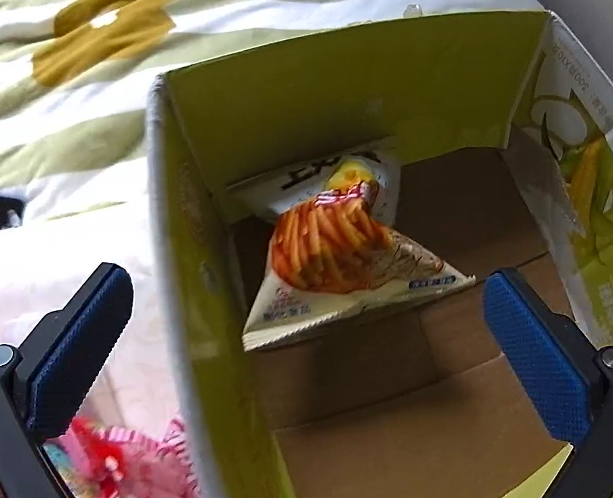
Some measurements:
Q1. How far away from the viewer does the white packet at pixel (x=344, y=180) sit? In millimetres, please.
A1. about 214 mm

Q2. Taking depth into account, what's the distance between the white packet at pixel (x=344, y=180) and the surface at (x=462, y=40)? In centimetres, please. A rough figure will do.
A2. about 11 cm

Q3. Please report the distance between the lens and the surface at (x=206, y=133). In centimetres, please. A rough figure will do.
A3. about 21 cm

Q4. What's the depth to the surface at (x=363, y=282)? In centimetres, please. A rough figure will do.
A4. about 20 cm

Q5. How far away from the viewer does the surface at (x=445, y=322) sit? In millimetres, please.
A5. about 265 mm

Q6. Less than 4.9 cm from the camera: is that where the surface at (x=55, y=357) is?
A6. no

